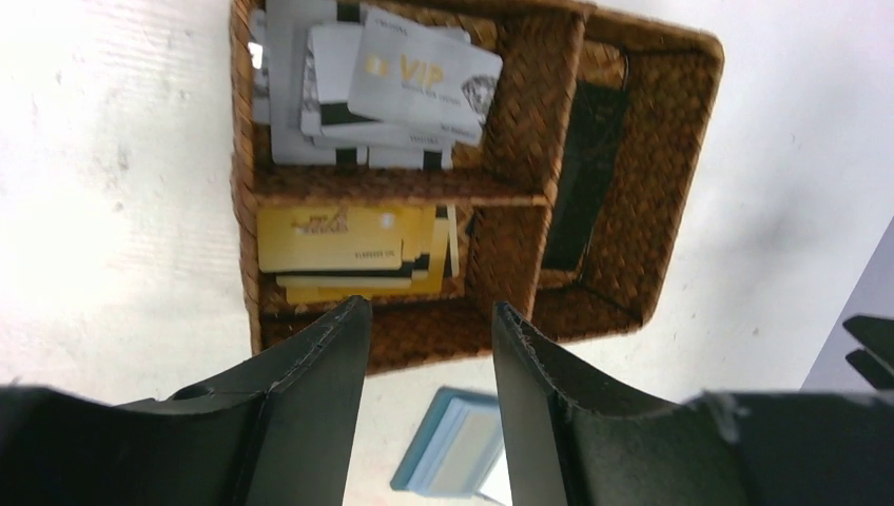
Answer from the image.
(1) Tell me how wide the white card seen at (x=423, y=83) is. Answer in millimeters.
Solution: The estimated width of the white card seen at (x=423, y=83) is 52 millimeters.
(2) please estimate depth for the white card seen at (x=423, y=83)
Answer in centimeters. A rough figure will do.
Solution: The camera sees the white card seen at (x=423, y=83) at a depth of 26 centimeters.
